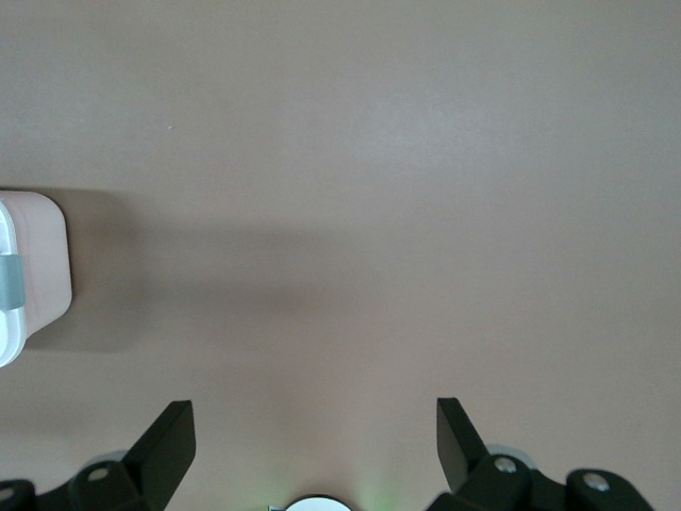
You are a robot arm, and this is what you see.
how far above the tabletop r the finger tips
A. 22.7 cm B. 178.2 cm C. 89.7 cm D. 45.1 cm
D

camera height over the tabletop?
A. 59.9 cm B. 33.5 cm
A

